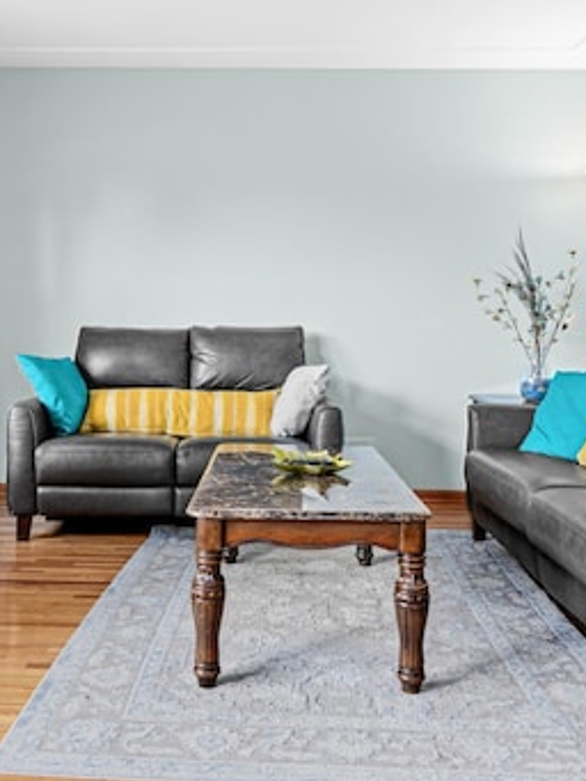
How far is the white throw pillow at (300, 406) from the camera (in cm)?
385.5
